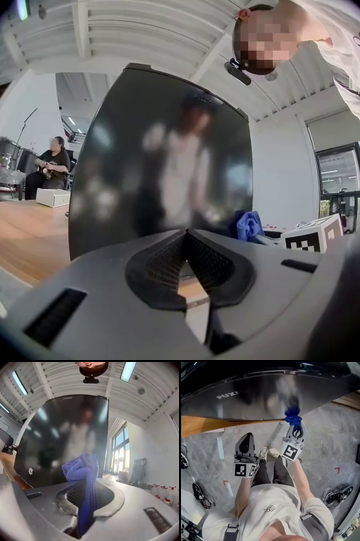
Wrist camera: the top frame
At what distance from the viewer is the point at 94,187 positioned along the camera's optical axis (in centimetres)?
14.1

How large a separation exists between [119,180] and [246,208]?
1.001 feet

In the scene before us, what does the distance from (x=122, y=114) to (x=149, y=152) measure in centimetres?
8.9

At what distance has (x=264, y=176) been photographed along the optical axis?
197.0 centimetres

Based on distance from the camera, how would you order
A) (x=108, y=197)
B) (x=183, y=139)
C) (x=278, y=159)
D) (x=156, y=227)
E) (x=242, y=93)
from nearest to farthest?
(x=108, y=197) → (x=156, y=227) → (x=183, y=139) → (x=242, y=93) → (x=278, y=159)

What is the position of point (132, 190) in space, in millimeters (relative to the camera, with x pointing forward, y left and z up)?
(161, 76, -17)

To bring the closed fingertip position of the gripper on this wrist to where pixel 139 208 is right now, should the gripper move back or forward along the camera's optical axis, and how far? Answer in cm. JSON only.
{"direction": "forward", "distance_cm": 5.3}

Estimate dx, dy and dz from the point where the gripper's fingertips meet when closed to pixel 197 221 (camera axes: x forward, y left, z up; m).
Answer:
(0.087, -0.018, -0.029)

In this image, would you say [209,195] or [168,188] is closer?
[168,188]

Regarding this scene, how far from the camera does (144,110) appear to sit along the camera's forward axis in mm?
175

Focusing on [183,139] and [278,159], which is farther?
[278,159]

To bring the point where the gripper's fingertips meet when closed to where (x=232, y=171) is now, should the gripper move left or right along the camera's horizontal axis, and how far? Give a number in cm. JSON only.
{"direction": "right", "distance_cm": 11.6}

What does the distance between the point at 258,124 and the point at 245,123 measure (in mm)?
2803

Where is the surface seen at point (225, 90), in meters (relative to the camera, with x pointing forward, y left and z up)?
(1.559, -0.846, 1.721)

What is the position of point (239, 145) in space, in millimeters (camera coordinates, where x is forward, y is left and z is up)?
(262, -165, 95)

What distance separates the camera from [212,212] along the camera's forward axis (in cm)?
21.2

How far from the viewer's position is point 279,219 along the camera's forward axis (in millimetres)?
1544

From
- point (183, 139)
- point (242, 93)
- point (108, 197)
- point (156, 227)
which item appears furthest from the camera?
point (242, 93)

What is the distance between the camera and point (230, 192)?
9.26 inches

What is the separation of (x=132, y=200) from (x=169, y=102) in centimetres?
20.1

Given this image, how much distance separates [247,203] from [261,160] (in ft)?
8.306

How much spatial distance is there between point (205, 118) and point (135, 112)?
150mm

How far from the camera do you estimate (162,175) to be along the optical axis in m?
0.180

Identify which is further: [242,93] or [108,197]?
[242,93]

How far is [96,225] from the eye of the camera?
136 millimetres

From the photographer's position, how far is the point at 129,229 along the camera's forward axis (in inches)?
6.09

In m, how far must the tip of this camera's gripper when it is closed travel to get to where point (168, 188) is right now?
0.087
